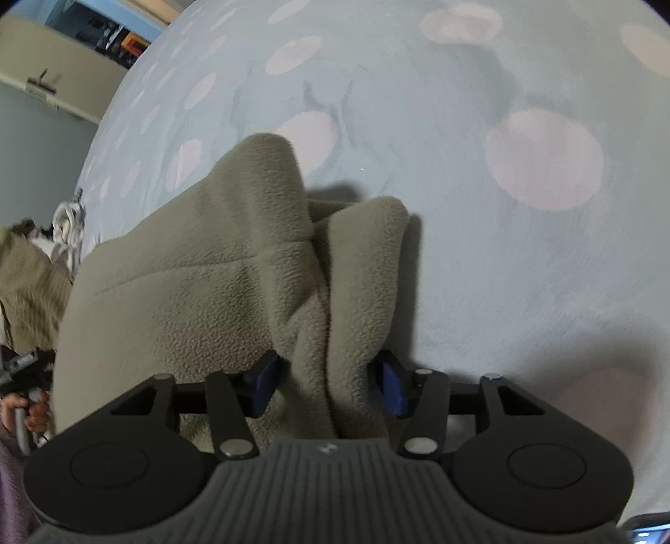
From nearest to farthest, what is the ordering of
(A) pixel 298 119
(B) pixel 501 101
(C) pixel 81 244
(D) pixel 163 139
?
(B) pixel 501 101, (A) pixel 298 119, (D) pixel 163 139, (C) pixel 81 244

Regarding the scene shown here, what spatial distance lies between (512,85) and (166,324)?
0.247 m

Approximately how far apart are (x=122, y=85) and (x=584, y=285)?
158.5 centimetres

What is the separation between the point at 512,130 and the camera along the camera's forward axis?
141mm

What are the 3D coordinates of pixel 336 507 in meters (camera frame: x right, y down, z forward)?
(0.001, 0.037, 0.041)

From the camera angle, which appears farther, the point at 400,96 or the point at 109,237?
the point at 109,237

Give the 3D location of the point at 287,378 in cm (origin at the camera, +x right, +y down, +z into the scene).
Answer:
(-1.8, 4.0, 12.4)

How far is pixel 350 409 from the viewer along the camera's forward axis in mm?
117

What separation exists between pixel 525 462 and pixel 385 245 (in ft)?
0.318

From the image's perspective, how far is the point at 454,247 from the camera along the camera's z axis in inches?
5.86

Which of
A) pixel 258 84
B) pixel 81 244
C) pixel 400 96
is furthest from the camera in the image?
pixel 81 244

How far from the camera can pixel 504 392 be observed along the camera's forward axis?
0.259 feet

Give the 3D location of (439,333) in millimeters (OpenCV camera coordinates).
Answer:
(51, 25, 144)

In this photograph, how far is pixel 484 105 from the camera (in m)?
0.153

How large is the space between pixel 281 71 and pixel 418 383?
0.316 meters

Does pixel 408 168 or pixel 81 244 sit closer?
pixel 408 168

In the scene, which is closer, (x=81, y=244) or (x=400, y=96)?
(x=400, y=96)

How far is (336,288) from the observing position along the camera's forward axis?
0.427 ft

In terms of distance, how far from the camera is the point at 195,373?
0.440 ft

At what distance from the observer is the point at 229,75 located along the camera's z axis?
0.329m

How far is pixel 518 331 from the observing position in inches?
4.88

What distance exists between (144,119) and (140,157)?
0.151 meters

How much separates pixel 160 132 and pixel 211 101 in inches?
5.44
